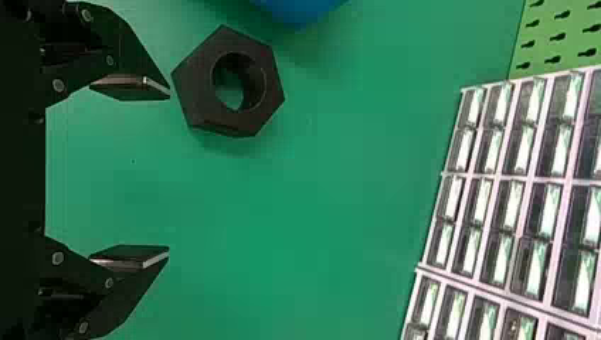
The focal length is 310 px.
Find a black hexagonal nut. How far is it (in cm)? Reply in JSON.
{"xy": [199, 106], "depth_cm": 25.2}
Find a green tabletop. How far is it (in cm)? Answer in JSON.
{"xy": [319, 213], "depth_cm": 38.7}
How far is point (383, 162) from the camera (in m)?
0.448
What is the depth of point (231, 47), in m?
0.264
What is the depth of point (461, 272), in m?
0.452
